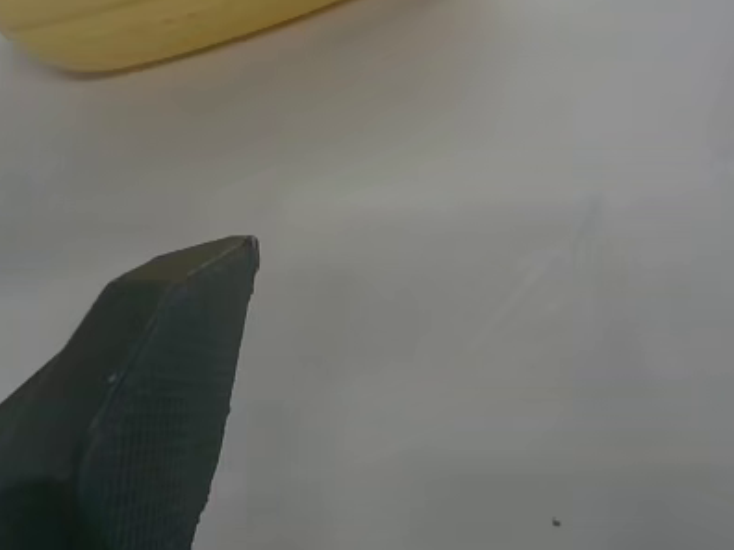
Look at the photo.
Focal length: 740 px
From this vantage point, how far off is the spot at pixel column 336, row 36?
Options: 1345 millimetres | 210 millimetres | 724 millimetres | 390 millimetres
210 millimetres
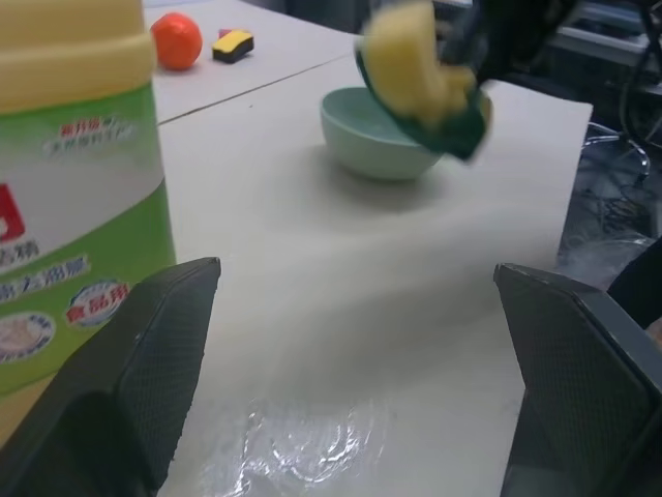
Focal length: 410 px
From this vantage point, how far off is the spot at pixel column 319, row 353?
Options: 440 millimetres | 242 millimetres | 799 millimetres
242 millimetres
